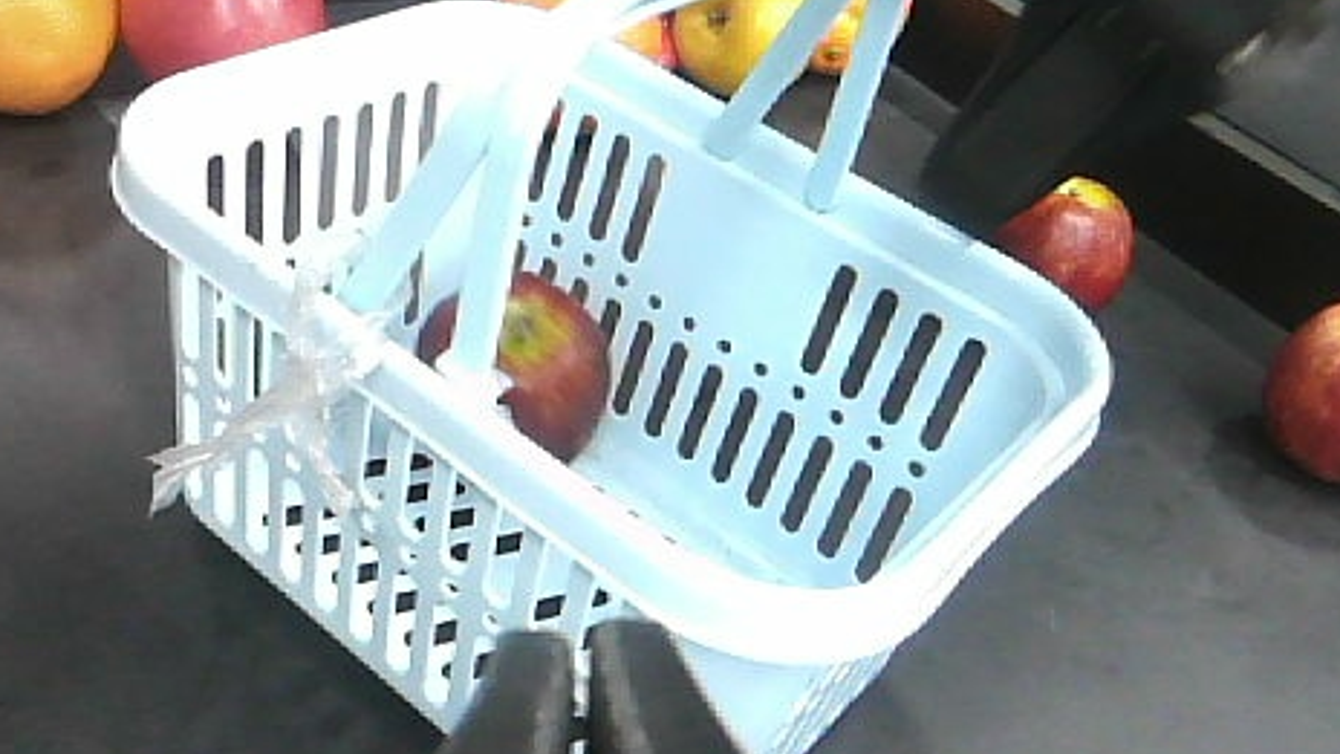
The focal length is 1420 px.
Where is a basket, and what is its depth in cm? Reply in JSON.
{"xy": [850, 388], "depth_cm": 51.0}
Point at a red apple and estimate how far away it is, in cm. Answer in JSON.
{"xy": [553, 351], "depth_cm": 49.1}
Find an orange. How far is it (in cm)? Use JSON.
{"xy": [10, 4], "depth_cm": 62.9}
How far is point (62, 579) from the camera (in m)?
0.471
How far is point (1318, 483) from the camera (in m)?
0.658
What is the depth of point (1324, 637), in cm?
57.5
